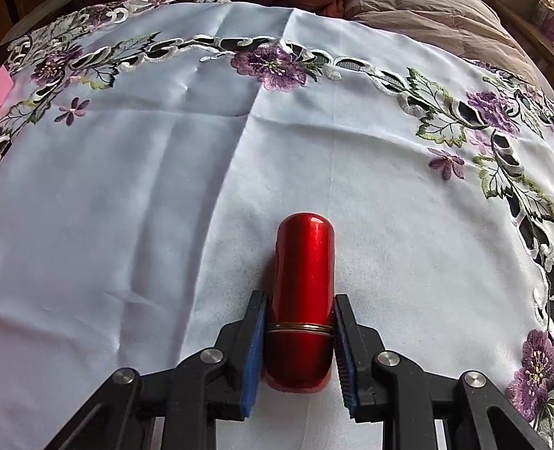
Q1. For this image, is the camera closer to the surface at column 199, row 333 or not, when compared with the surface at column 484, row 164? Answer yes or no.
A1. Yes

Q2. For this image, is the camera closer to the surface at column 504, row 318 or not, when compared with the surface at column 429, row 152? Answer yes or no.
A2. Yes

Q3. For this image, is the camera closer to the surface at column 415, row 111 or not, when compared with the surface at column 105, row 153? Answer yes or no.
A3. No

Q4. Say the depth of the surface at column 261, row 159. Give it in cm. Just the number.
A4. 15.5

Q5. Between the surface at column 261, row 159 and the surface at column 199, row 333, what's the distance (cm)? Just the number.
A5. 9.4

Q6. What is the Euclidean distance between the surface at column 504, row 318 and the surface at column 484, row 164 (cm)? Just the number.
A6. 11.3

